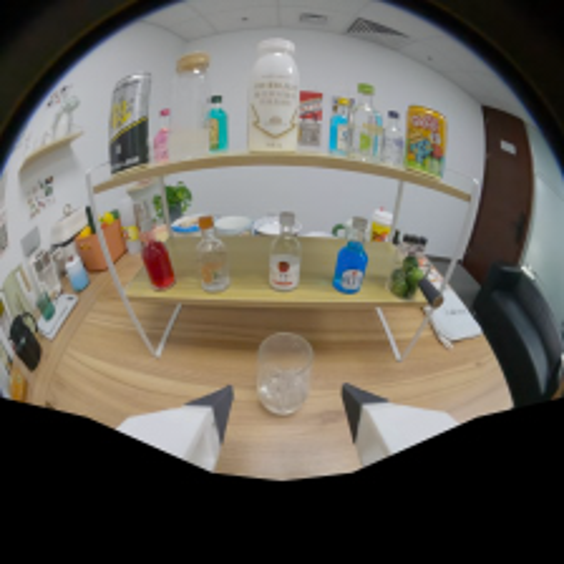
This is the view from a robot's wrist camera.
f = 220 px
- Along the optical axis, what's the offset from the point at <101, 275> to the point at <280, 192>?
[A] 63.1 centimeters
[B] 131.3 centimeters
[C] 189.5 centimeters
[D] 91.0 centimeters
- B
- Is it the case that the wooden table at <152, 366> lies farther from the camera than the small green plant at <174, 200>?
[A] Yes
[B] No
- B
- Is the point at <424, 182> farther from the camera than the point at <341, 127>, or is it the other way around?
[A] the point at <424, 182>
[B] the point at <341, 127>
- B
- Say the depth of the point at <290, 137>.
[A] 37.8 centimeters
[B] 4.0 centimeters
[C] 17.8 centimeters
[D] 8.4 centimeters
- C
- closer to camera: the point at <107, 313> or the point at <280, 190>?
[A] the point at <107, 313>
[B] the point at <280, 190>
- A
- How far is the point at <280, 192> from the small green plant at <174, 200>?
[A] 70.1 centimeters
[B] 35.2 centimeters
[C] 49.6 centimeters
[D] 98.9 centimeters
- D
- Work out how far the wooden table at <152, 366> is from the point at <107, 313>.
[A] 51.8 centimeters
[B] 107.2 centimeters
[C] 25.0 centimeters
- C
